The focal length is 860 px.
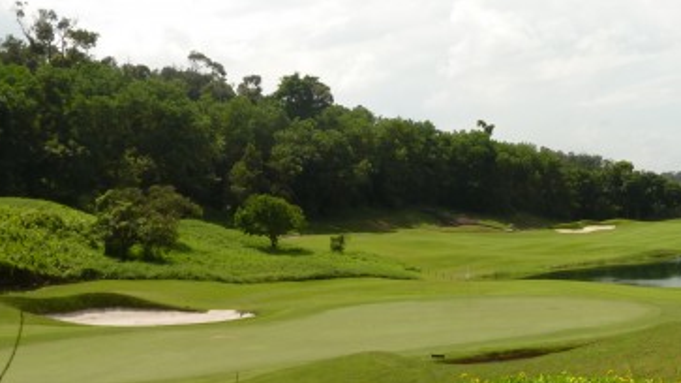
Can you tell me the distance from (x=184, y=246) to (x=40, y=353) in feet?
105

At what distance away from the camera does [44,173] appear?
8164 centimetres

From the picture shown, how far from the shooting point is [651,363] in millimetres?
14833

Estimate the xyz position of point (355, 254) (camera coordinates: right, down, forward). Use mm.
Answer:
(1115, 4529, 61574)

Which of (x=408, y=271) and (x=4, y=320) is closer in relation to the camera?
(x=4, y=320)

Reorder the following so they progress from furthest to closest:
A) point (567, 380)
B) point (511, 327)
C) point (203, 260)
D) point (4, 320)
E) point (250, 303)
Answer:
point (203, 260)
point (250, 303)
point (4, 320)
point (511, 327)
point (567, 380)

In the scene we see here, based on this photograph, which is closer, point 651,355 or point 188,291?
point 651,355

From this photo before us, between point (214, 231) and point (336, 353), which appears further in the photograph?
point (214, 231)

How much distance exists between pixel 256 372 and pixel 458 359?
4678 millimetres

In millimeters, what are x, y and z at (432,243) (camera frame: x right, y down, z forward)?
(8308, 4662, 76656)

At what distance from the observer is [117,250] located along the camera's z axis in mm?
50050

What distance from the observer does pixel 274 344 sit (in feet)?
77.2

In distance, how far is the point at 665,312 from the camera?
26.4 meters

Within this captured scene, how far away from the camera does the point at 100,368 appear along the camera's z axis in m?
20.4

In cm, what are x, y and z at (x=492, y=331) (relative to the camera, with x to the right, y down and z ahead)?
(435, 401, 2416)

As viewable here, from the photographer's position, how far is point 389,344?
2290 cm

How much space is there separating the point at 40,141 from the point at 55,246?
120 ft

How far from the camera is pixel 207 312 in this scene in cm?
3584

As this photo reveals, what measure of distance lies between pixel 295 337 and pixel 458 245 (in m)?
51.5

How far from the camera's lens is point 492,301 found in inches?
1246

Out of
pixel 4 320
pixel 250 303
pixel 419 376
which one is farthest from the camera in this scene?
pixel 250 303

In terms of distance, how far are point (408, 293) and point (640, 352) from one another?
20.7 m

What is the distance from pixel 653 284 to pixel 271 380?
124ft
